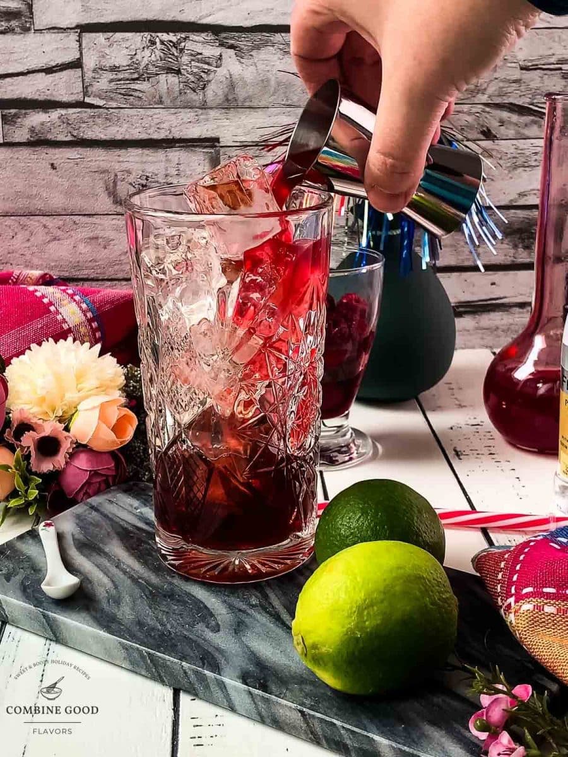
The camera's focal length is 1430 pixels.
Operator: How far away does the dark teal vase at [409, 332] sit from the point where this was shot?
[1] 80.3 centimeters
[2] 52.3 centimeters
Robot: 1
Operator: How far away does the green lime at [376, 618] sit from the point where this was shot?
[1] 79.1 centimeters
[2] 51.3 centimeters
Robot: 2
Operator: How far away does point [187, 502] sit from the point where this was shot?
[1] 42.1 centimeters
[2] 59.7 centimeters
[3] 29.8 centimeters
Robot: 2
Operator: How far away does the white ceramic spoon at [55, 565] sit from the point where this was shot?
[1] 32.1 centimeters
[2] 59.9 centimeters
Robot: 2
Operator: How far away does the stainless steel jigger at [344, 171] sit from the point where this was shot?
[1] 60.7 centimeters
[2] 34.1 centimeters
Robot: 1
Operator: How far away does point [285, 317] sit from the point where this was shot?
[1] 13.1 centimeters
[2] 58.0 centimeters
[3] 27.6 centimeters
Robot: 2
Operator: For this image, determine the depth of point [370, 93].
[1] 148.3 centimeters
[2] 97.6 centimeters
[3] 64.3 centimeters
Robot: 3
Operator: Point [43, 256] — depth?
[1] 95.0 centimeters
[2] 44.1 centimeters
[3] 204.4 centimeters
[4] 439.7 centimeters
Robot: 1
